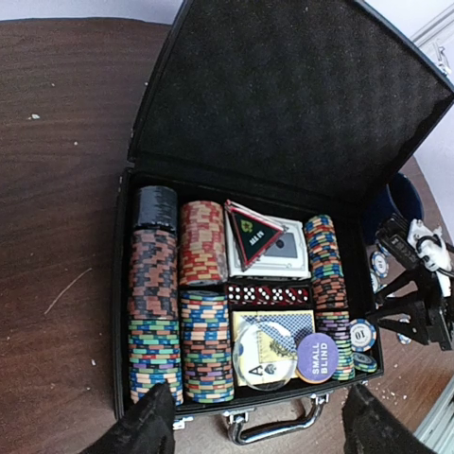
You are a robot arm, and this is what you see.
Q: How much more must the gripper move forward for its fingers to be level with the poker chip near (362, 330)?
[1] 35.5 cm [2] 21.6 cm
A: 2
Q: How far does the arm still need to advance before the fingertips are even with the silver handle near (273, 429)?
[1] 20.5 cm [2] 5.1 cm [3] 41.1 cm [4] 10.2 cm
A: 4
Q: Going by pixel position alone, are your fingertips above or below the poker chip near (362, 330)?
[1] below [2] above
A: 1
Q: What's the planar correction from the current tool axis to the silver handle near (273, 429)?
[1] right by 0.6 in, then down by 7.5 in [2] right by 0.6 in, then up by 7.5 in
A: 1
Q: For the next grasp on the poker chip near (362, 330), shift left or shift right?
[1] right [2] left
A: 1
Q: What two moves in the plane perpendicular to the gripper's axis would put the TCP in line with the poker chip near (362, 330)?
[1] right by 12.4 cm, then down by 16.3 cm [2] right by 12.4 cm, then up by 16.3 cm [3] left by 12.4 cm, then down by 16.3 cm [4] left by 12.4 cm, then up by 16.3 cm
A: 1
